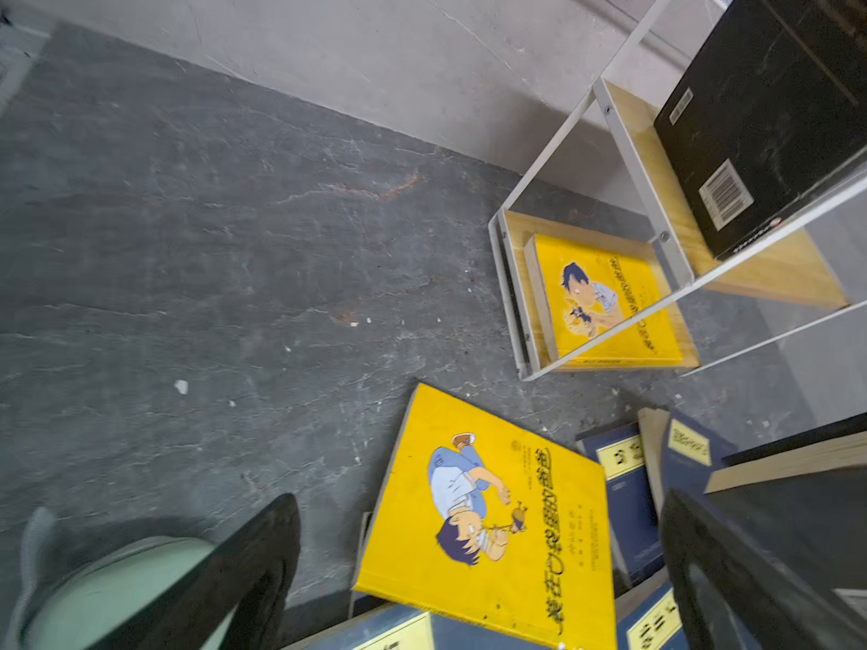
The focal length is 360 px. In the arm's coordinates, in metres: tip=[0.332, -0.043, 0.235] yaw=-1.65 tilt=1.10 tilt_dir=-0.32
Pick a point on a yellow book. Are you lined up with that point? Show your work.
Yellow book: at (488, 535)
Going straight down, the gripper lands at: (346, 551)
Error right in the picture: about 0.102 m
Error up in the picture: about 0.009 m
Picture right, in the arm's axes = (cos(yaw), sin(yaw)) = (cos(-1.65), sin(-1.65)) = (-0.079, -0.997)
Picture up, in the arm's axes = (-sin(yaw), cos(yaw)) = (0.997, -0.079)
Move = error right * picture right + error up * picture up = 0.102 * (-0.079, -0.997) + 0.009 * (0.997, -0.079) = (0.001, -0.102) m
New position = tip + move = (0.332, -0.043) + (0.001, -0.102) = (0.333, -0.145) m
Length of the move = sqrt(0.001^2 + (-0.102)^2) = 0.102 m
Lined up (within 0.02 m)? 0.102 >= 0.02, so no
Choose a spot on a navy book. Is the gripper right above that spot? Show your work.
Navy book: at (614, 448)
Going straight down, the gripper lands at: (346, 551)
Error right in the picture: about 0.272 m
Error up in the picture: about 0.092 m
Picture right, in the arm's axes = (cos(yaw), sin(yaw)) = (cos(-1.65), sin(-1.65)) = (-0.079, -0.997)
Picture up, in the arm's axes = (-sin(yaw), cos(yaw)) = (0.997, -0.079)
Move = error right * picture right + error up * picture up = 0.272 * (-0.079, -0.997) + 0.092 * (0.997, -0.079) = (0.070, -0.278) m
New position = tip + move = (0.332, -0.043) + (0.070, -0.278) = (0.402, -0.321) m
Length of the move = sqrt(0.070^2 + (-0.278)^2) = 0.287 m
Lined up (within 0.02 m)? 0.287 >= 0.02, so no
